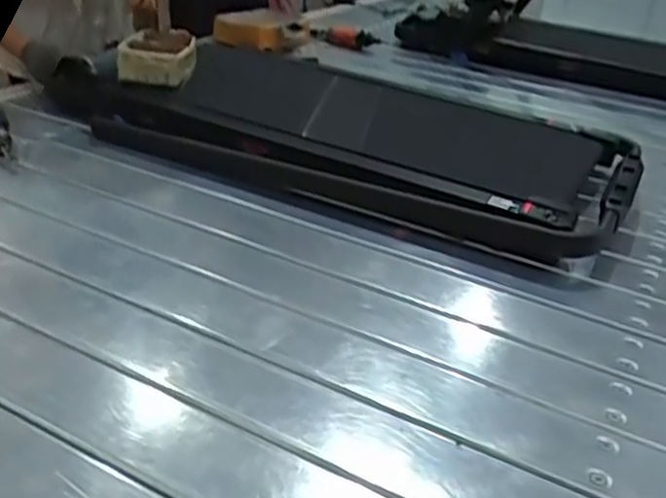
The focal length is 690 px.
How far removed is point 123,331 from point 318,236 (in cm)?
35.3

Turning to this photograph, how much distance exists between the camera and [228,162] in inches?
47.94

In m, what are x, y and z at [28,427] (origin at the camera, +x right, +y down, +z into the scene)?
(-0.286, 0.168, 0.644)

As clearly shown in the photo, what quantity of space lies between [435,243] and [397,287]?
9.8cm

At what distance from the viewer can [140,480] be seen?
607 millimetres

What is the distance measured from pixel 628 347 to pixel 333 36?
1.755 meters

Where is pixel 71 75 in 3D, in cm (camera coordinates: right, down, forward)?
(-54.9, -36.5, 143.9)

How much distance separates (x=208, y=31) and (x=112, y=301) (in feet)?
5.071

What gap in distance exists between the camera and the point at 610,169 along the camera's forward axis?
1410 millimetres

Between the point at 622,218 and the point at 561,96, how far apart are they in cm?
94.2

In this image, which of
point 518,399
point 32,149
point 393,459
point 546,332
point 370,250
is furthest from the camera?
point 32,149

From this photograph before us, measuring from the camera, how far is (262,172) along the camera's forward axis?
1.187 m

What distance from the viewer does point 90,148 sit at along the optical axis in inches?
49.54

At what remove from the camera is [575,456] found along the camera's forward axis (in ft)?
2.183

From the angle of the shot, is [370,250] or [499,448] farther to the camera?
[370,250]

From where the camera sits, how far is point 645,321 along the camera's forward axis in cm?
89.5

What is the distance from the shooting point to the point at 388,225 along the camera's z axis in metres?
1.085

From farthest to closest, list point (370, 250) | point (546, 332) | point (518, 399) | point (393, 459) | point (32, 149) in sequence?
point (32, 149), point (370, 250), point (546, 332), point (518, 399), point (393, 459)

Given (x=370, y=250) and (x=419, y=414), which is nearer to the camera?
(x=419, y=414)

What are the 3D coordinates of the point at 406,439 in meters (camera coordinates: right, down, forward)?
(0.072, 0.187, 0.673)

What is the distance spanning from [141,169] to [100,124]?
17.6 cm

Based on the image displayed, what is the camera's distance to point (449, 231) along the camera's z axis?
1.064m

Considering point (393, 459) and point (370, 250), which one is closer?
point (393, 459)
